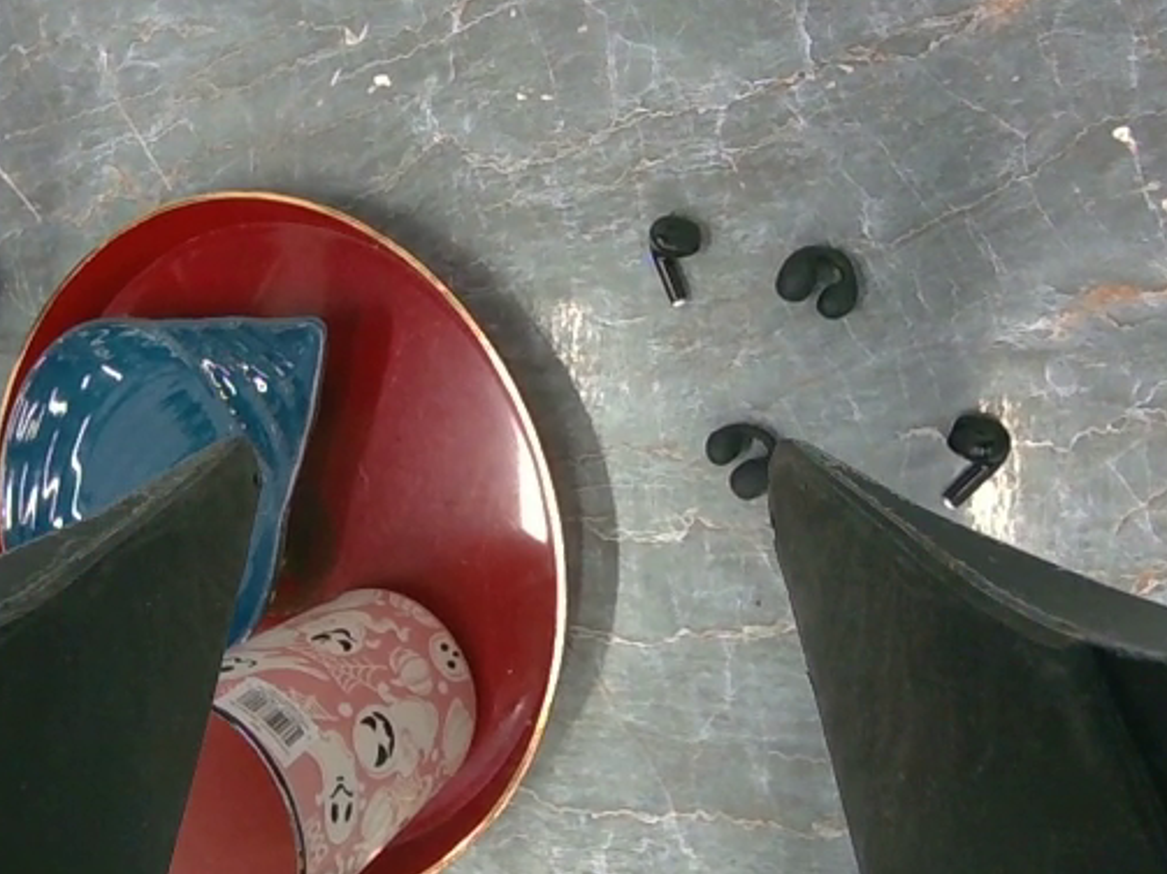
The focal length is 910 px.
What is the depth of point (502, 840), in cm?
36.4
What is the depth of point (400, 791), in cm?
30.1
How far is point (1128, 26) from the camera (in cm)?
27.2
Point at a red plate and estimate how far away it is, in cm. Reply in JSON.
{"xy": [425, 483], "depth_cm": 36.9}
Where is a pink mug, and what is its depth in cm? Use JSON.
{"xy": [353, 696], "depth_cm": 29.7}
